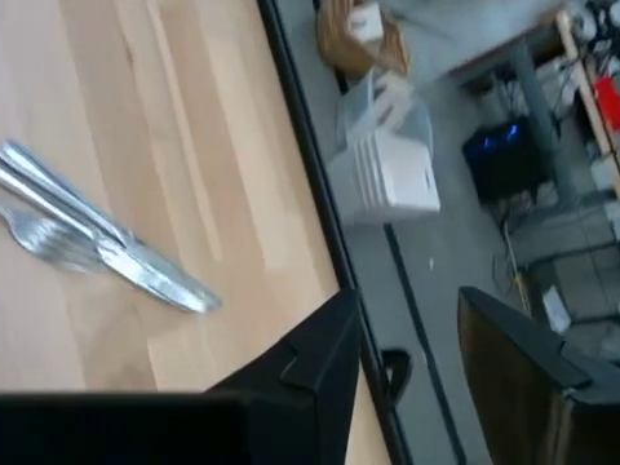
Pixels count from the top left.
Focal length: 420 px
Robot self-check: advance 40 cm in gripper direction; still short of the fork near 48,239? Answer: No
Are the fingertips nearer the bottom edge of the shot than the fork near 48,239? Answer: Yes.
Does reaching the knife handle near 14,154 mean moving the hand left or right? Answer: Left.
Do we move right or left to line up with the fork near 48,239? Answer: The fork near 48,239? left.
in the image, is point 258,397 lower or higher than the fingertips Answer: In the image, point 258,397 appears lower than the fingertips.
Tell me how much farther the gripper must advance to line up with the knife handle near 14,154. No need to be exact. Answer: Something like 9 in.
